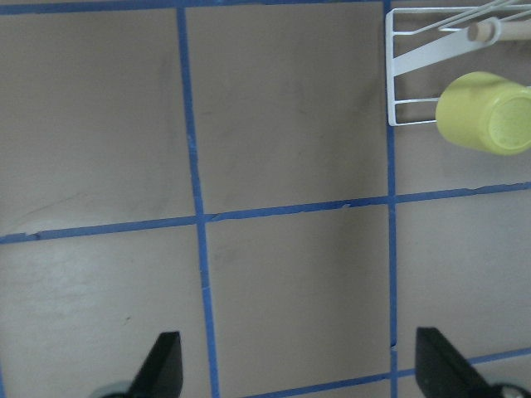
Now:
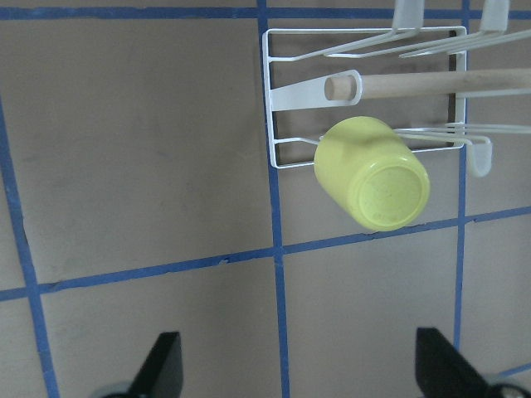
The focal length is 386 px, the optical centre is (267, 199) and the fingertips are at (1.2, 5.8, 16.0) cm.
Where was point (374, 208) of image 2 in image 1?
[500, 134]
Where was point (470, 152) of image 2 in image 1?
out of view
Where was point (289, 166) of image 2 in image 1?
[405, 123]
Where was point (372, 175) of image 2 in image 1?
[501, 105]
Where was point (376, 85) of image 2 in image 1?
[510, 29]
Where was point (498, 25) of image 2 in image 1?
out of view
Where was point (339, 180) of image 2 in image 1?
[468, 115]
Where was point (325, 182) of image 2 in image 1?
[450, 123]
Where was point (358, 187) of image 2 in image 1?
[488, 116]
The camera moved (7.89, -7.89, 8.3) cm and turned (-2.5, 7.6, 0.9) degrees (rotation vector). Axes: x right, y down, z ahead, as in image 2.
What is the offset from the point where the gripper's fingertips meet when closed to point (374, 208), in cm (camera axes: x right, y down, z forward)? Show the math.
Same point in image 1: (500, 134)
Lens distortion: small
Corrected for the turn = (500, 134) rotated by (2.5, -7.6, -0.9) degrees = (435, 118)
Shift in y = 118 - 208 = -90 px
Pixels from centre = 118 - 199 = -81 px
Depth = (focal length × move down - pixels from centre × move ahead) / shift = (386 × (-7.89) - (-81) × 8.3) / (-90) = (-3045.54 - (-672.3)) / (-90) = -2373.24 / (-90) = 26.4 cm
Right of the camera = (x - centre x) × depth / focal length = (374 - 267) × 26.4 / 386 = 7.3 cm
Down from the camera = (y - centre y) × depth / focal length = (208 - 199) × 26.4 / 386 = 0.6 cm
Offset = (right, down, depth) - fingertips = (7.3, 0.6, 26.4) - (1.2, 5.8, 16.0) = (6.1, -5.2, 10.4) cm
Is that point where the fingertips would close? no
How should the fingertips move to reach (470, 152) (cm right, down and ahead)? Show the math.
Same point in image 1: out of view, so can't triangulate
Estimated depth ≈ 27.4 cm
Right of the camera = (x - centre x) × depth / focal length = (470 - 267) × 27.4 / 386 = 14.4 cm
Down from the camera = (y - centre y) × depth / focal length = (152 - 199) × 27.4 / 386 = -3.3 cm
Offset = (right, down, depth) - fingertips = (14.4, -3.3, 27.4) - (1.2, 5.8, 16.0) = (13.2, -9.1, 11.4) cm
Is that point where the fingertips would close? no
